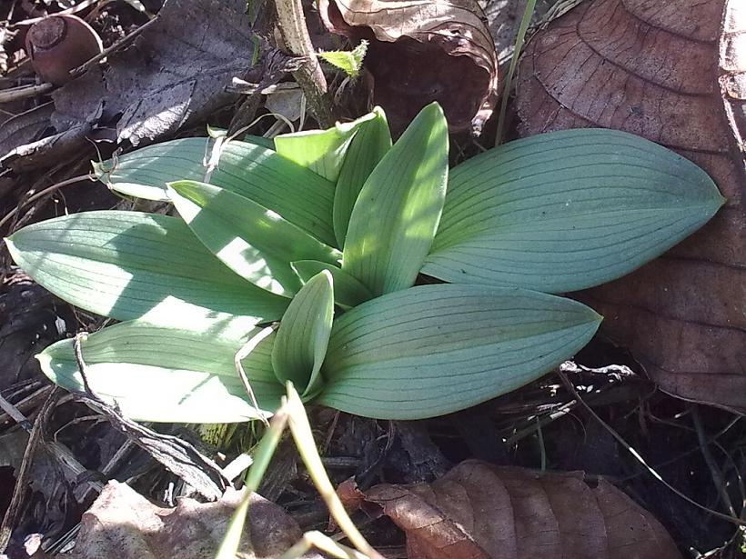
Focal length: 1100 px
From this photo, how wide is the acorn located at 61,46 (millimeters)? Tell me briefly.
The width across the acorn located at 61,46 works out to 15 mm.

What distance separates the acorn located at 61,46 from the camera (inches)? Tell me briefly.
The depth of the acorn located at 61,46 is 9.2 in.

